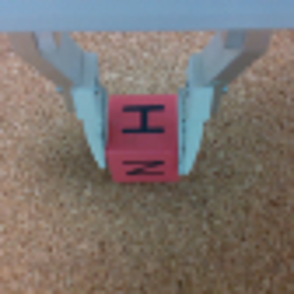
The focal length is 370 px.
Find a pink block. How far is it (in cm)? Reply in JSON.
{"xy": [141, 145], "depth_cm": 17.8}
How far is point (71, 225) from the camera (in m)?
0.190
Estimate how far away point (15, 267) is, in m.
0.182
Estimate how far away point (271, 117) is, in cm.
21.3
